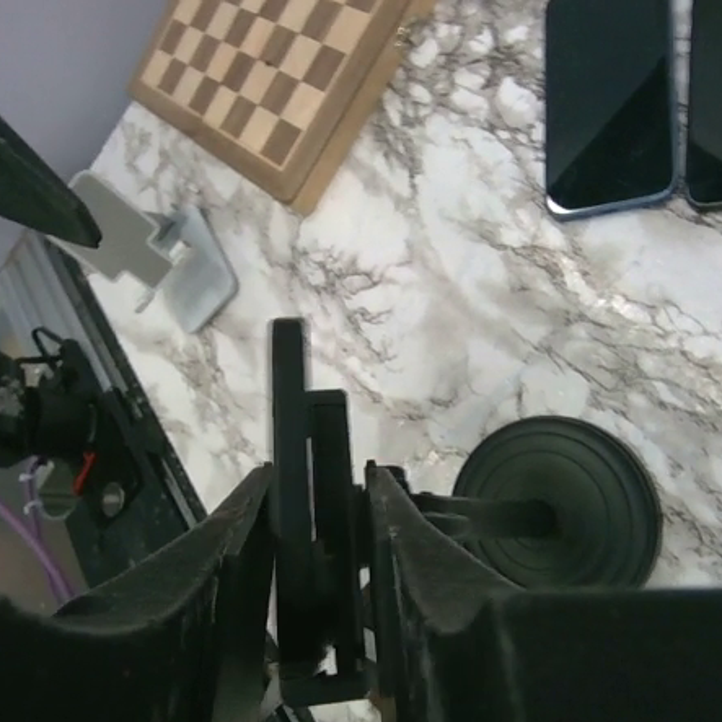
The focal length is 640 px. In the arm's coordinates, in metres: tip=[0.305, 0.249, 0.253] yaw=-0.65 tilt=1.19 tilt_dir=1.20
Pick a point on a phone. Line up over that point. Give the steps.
Phone: pixel (610, 48)
Going straight down, the gripper lands at: (584, 514)
Error right in the image ≈ 0.041 m
Error up in the image ≈ 0.260 m
Image right, in the arm's axes = (cos(yaw), sin(yaw)) = (cos(-0.65), sin(-0.65)) = (0.796, -0.605)
Image up, in the arm's axes = (-sin(yaw), cos(yaw)) = (0.605, 0.796)
Move = error right * image right + error up * image up = 0.041 * (0.796, -0.605) + 0.260 * (0.605, 0.796) = (0.190, 0.182) m
Target = tip + move = (0.305, 0.249) + (0.190, 0.182) = (0.495, 0.431) m
Distance to move = sqrt(0.190^2 + 0.182^2) = 0.263 m
Lined up before moving (within 0.02 m)? 0.263 >= 0.02, so no
